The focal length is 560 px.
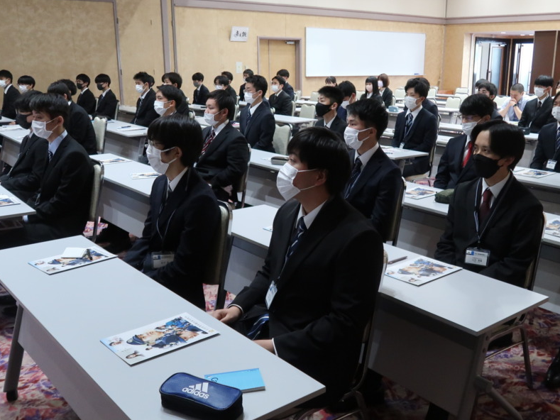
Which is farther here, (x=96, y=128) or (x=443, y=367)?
(x=96, y=128)

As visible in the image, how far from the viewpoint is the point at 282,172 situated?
221 centimetres

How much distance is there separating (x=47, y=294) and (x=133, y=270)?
351 millimetres

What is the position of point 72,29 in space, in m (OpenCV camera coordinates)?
(-3.99, -3.50, 11.38)

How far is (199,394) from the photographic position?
1.44m

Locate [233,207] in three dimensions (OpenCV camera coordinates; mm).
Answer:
(-393, -20, 4847)

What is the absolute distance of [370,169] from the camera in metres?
3.30

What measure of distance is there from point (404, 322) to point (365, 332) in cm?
41

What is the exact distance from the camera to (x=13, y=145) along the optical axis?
677cm

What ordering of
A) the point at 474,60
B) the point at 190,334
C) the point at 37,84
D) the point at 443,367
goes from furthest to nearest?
the point at 474,60, the point at 37,84, the point at 443,367, the point at 190,334

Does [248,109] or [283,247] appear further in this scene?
[248,109]

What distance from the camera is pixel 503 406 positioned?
7.61 feet

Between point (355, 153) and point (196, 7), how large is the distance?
33.1ft

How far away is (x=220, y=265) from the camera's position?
275 cm

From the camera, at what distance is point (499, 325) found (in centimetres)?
200

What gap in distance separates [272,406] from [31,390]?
207 cm

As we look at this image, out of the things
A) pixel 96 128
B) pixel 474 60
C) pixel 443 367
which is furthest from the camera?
pixel 474 60

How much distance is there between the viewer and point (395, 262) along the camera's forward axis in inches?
102

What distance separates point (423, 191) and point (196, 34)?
9.91 meters

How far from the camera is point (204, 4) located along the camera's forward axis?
41.5 feet

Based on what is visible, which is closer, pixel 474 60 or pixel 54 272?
pixel 54 272

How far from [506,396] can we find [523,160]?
4906 mm

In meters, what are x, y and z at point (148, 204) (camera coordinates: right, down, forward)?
(-0.98, -0.04, 4.33)
